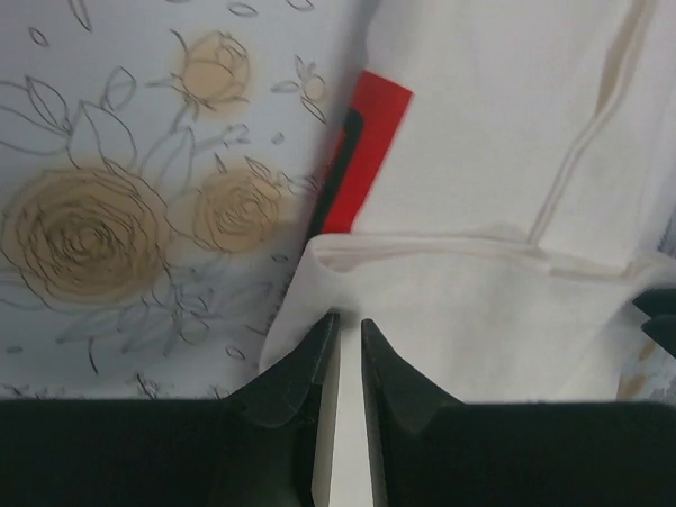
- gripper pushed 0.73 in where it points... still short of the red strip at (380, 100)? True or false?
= true
